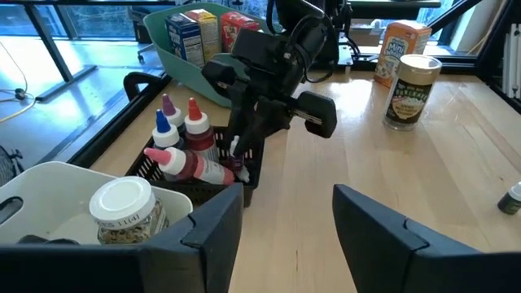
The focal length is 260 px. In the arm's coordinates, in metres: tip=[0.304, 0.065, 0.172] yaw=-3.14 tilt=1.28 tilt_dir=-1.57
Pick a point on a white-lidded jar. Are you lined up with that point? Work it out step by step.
White-lidded jar: pixel (123, 211)
Going straight down, the gripper lands: below the image
Gap right in the image: about -0.111 m
Gap up in the image: about 0.047 m
Image right, in the arm's axes = (cos(yaw), sin(yaw)) = (cos(-3.14), sin(-3.14)) = (-1.000, -0.002)
Image up, in the arm's axes = (-sin(yaw), cos(yaw)) = (0.002, -1.000)
Move = gap right * image right + gap up * image up = -0.111 * (-1.000, -0.002) + 0.047 * (0.002, -1.000) = (0.111, -0.047) m
Target = tip + move = (0.304, 0.065) + (0.111, -0.047) = (0.415, 0.018) m
Length of the move = sqrt(0.111^2 + (-0.047)^2) = 0.121 m
Lined up (within 0.02 m)? 0.121 >= 0.02, so no
